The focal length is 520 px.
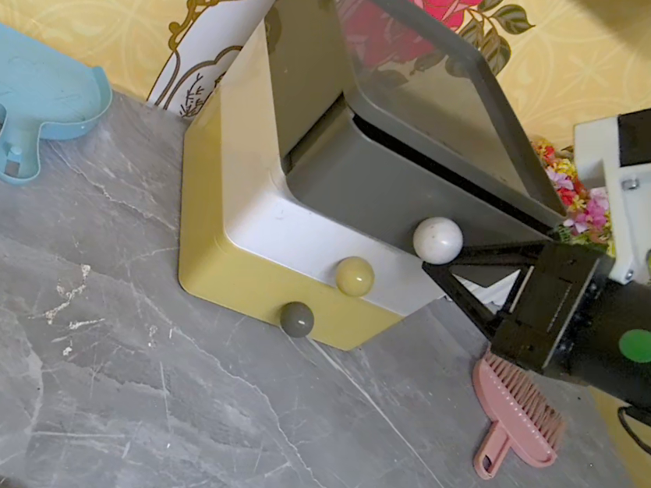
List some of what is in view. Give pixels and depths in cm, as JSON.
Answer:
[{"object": "white knob", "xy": [439, 241], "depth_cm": 38.7}]

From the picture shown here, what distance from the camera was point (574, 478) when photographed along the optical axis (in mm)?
713

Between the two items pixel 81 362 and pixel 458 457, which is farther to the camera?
pixel 458 457

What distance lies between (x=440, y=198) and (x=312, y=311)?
5.78 inches

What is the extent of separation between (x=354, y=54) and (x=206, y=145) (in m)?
0.185

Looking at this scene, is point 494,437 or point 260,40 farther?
point 494,437

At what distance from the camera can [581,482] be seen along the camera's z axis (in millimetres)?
718

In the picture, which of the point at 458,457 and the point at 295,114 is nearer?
the point at 295,114

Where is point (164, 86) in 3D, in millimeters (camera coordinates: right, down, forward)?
(-177, -165, 559)

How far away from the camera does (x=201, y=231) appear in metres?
0.430

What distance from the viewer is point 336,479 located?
1.482 feet

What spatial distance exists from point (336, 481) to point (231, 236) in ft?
0.696

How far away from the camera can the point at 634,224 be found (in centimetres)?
34.3

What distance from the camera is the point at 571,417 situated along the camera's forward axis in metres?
0.787

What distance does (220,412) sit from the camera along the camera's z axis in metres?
0.402

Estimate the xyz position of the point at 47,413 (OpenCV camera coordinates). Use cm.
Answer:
(-17.8, 10.4, 30.3)

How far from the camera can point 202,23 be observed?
1.706 feet

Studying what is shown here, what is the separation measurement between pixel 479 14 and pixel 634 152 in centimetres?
30.8
